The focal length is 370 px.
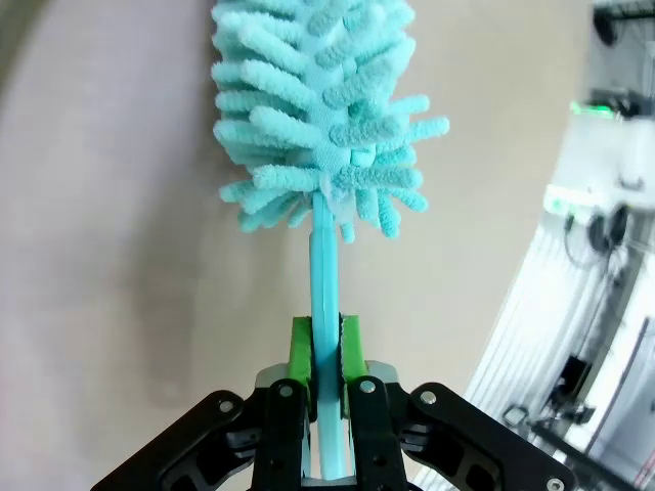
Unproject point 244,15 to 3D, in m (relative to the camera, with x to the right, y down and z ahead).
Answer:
(-0.029, -0.081, 0.108)

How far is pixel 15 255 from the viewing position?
0.511 ft

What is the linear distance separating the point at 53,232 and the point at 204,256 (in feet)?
0.293

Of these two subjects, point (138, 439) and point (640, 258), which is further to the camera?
point (640, 258)

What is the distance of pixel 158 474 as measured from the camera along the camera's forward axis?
72 mm

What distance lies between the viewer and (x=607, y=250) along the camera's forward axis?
60.9 cm

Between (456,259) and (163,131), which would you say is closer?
(163,131)

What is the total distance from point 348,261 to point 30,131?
8.16 inches

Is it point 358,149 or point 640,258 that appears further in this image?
point 640,258

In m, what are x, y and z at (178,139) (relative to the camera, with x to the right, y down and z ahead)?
(-0.079, -0.059, 0.180)

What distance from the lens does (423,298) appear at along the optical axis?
269 millimetres

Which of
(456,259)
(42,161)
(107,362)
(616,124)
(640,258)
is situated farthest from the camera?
(640,258)

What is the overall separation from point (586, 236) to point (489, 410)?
36.8 centimetres

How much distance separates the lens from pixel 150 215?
184 mm

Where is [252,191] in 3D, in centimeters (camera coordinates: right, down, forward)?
(-2.7, -2.1, 12.9)

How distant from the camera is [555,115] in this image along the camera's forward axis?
0.932ft

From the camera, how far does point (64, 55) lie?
14.2 cm

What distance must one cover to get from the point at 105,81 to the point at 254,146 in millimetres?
111

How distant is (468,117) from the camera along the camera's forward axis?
0.246 metres

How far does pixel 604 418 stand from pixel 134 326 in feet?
3.144

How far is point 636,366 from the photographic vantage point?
640mm

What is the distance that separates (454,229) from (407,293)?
5.9cm

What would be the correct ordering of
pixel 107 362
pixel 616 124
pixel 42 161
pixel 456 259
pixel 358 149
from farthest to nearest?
1. pixel 616 124
2. pixel 456 259
3. pixel 107 362
4. pixel 42 161
5. pixel 358 149
